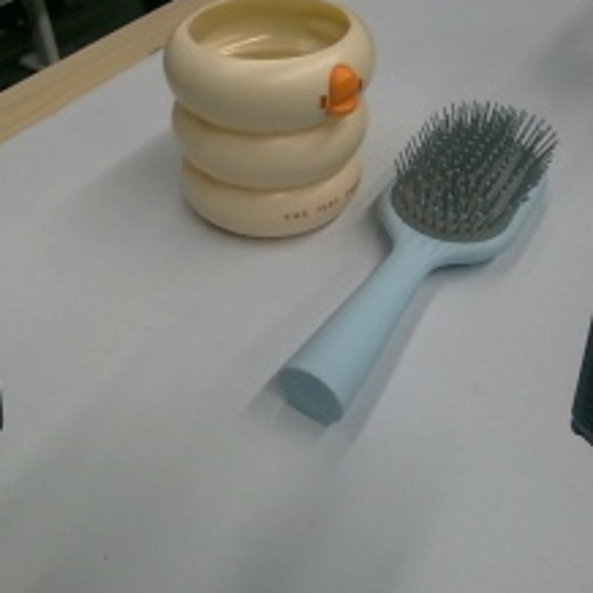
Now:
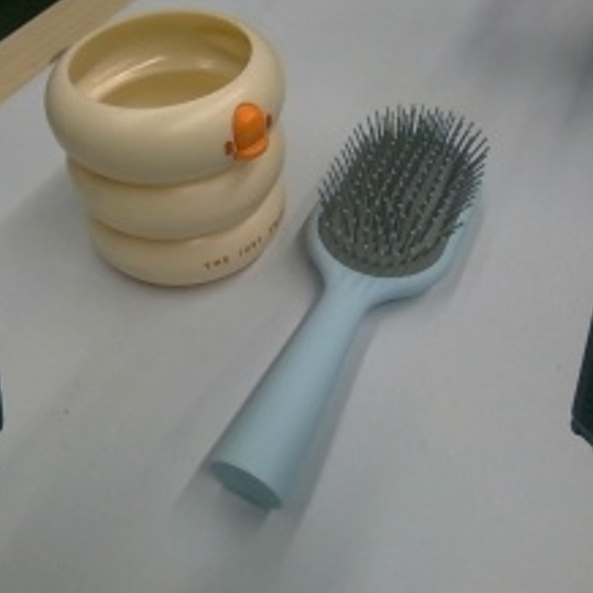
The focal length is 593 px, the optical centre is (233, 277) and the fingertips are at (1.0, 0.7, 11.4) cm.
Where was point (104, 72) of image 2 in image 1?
[215, 41]
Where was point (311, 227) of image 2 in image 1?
[384, 197]
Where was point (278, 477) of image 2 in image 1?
[342, 389]
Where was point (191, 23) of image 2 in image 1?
[298, 6]
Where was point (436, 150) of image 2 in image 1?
[508, 137]
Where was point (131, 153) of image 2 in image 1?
[236, 100]
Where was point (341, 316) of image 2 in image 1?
[406, 271]
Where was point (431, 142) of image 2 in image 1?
[503, 130]
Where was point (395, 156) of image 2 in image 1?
[469, 137]
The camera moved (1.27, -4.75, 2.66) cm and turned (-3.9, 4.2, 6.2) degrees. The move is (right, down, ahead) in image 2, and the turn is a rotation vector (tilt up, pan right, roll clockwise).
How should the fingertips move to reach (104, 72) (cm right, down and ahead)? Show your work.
Match in image 1: (215, 41)
Lens distortion: small
Corrected for the turn = (215, 41) rotated by (3.9, -4.2, -6.2) degrees = (142, -3)
Parallax in y = -3 - 72 = -75 px
Pixels from centre = -3 - 277 = -280 px
Depth = (focal length · move down - pixels from centre · move ahead) / parallax = (593 · (-4.75) - (-280) · 2.66) / (-75) = (-2816.75 - (-744.8)) / (-75) = -2071.95 / (-75) = 27.6 cm
Right of the camera = (x - centre x) · depth / focal length = (104 - 233) · 27.6 / 593 = -6.0 cm
Down from the camera = (y - centre y) · depth / focal length = (72 - 277) · 27.6 / 593 = -9.5 cm
From the fingertips = (right, down, depth) - fingertips = (-6.0, -9.5, 27.6) - (1.0, 0.7, 11.4) = (-7.0, -10.2, 16.2) cm
Would the fingertips close on that exact spot? no
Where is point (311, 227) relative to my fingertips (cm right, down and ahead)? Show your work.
Match in image 1: (384, 197)
Lens distortion: small
Corrected for the turn = (384, 197) rotated by (3.9, -4.2, -6.2) degrees = (329, 144)
Parallax in y = 144 - 227 = -83 px
Pixels from centre = 144 - 277 = -133 px
Depth = (focal length · move down - pixels from centre · move ahead) / parallax = (593 · (-4.75) - (-133) · 2.66) / (-83) = (-2816.75 - (-353.78)) / (-83) = -2462.97 / (-83) = 29.7 cm
Right of the camera = (x - centre x) · depth / focal length = (311 - 233) · 29.7 / 593 = 3.9 cm
Down from the camera = (y - centre y) · depth / focal length = (227 - 277) · 29.7 / 593 = -2.5 cm
From the fingertips = (right, down, depth) - fingertips = (3.9, -2.5, 29.7) - (1.0, 0.7, 11.4) = (2.9, -3.2, 18.3) cm
Would the fingertips close on that exact spot? no
